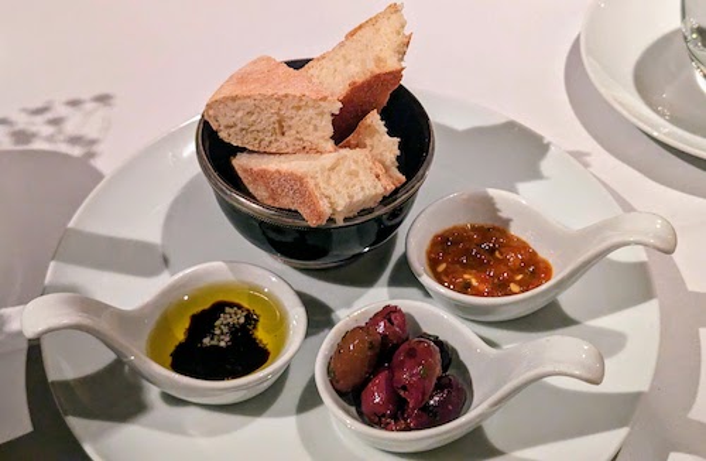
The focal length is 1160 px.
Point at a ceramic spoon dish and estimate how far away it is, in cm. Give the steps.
Position in the image: (465, 365)
Edge pixels: (318, 388), (600, 359)
Span in the image = √((600 - 318)² + (388 - 359)²) = 283 px
Physical span ≈ 12.0 cm
Depth = focal length · physical span / span in the image = 1160 · 12.0 / 283 = 49.2 cm
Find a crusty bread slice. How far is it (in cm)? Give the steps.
Position in the image: (326, 176)
Edge pixels: (247, 188), (396, 163)
Span in the image = √((396 - 247)² + (188 - 163)²) = 151 px
Physical span ≈ 6.9 cm
Depth = focal length · physical span / span in the image = 1160 · 6.9 / 151 = 53.0 cm
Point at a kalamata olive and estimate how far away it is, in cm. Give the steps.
Position in the image: (415, 371)
Edge pixels: (411, 410), (420, 338)
Span in the image = √((420 - 411)² + (410 - 338)²) = 73 px
Physical span ≈ 3.1 cm
Depth = focal length · physical span / span in the image = 1160 · 3.1 / 73 = 49.3 cm
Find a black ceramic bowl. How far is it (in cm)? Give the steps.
Position in the image: (329, 235)
Edge pixels: (228, 215), (428, 170)
Span in the image = √((428 - 228)² + (215 - 170)²) = 205 px
Physical span ≈ 9.7 cm
Depth = focal length · physical span / span in the image = 1160 · 9.7 / 205 = 54.9 cm
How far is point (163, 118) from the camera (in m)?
0.668
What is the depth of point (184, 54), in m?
0.709
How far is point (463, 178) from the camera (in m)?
0.621
